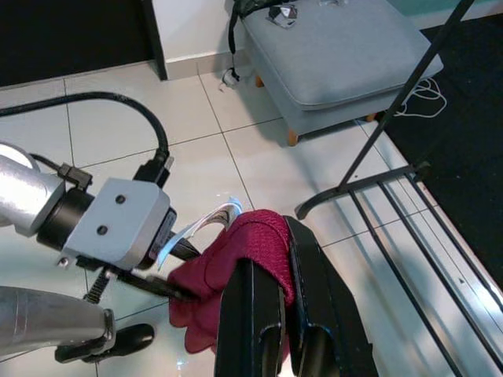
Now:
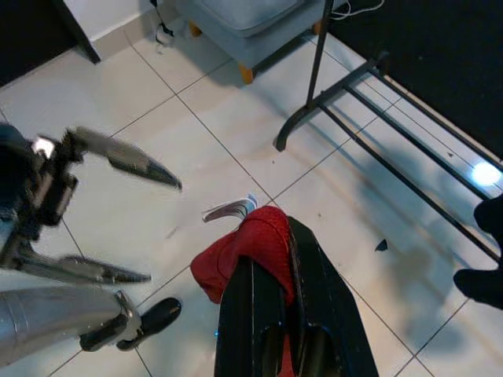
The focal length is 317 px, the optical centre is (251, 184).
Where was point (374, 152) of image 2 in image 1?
[386, 253]
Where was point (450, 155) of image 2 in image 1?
[461, 281]
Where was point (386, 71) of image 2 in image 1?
[421, 178]
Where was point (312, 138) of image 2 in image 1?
[333, 218]
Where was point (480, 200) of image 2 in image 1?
[479, 339]
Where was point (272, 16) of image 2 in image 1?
[333, 101]
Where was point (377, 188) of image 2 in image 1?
[379, 289]
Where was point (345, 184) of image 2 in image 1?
[350, 273]
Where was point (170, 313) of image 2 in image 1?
[142, 341]
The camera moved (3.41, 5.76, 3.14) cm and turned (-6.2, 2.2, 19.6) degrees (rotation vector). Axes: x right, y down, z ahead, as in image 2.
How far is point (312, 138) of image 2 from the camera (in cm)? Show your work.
Same point in image 1: (333, 218)
Lens distortion: small
With the camera's turn undone = (333, 218) rotated by (6.2, -2.2, -19.6) degrees = (321, 157)
Disparity in y = 157 - 138 = 19 px
Pixels from centre = 157 - 184 = -27 px
Depth = (focal length * move down - pixels from centre * move ahead) / disparity = (317 * 5.76 - (-27) * 3.14) / 19 = (1825.92 - (-84.78)) / 19 = 1910.7 / 19 = 100.6 cm
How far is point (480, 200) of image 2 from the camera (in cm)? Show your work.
Same point in image 1: (479, 339)
Lens distortion: small
With the camera's turn undone = (479, 339) rotated by (6.2, -2.2, -19.6) degrees = (485, 219)
Disparity in y = 219 - 200 = 19 px
Pixels from centre = 219 - 184 = 35 px
Depth = (focal length * move down - pixels from centre * move ahead) / disparity = (317 * 5.76 - 35 * 3.14) / 19 = (1825.92 - 109.9) / 19 = 1716.02 / 19 = 90.3 cm
